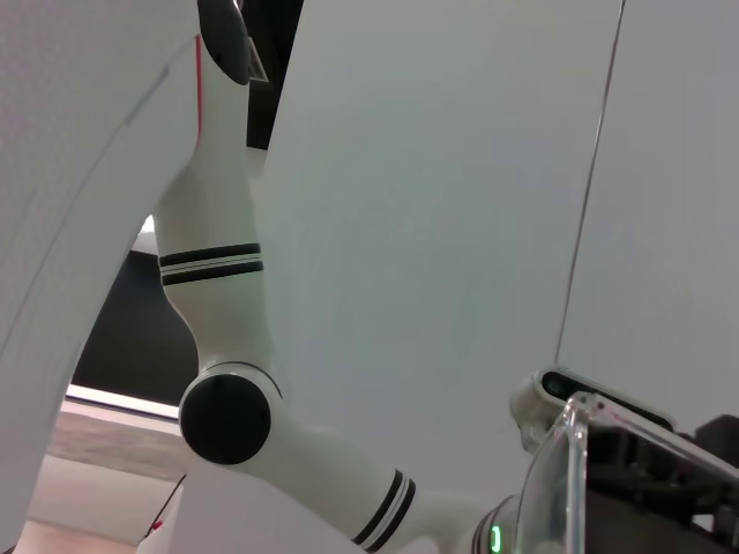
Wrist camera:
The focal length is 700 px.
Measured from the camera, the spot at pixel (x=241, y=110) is 42.4cm away.
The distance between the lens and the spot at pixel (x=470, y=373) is 65.8cm.
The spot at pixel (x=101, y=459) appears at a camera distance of 251.5cm.
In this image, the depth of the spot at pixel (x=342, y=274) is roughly 67.7cm.
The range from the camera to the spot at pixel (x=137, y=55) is 27.1cm.
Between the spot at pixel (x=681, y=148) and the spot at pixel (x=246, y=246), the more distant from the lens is the spot at pixel (x=681, y=148).
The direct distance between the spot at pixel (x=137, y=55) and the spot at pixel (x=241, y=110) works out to 15.4cm.
